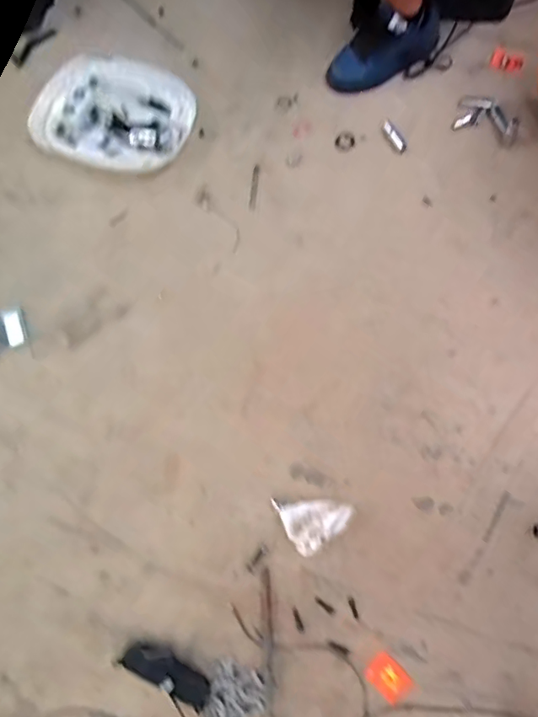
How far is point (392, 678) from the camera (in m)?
0.804
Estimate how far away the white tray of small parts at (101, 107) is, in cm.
110.1
